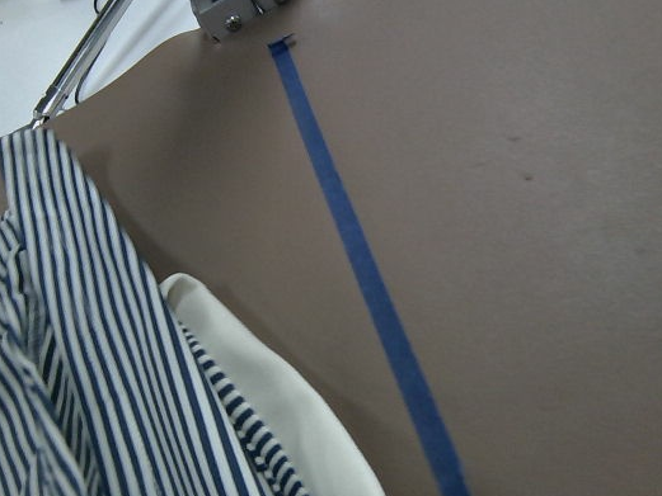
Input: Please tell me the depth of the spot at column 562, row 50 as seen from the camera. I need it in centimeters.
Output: 25.9 centimeters
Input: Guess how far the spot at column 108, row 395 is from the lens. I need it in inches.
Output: 8.9 inches
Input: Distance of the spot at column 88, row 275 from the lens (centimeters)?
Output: 26.6 centimeters
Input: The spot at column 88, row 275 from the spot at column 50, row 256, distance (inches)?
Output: 1.1 inches
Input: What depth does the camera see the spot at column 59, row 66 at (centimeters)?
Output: 65.1 centimeters
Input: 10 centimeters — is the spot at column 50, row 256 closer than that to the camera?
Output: No
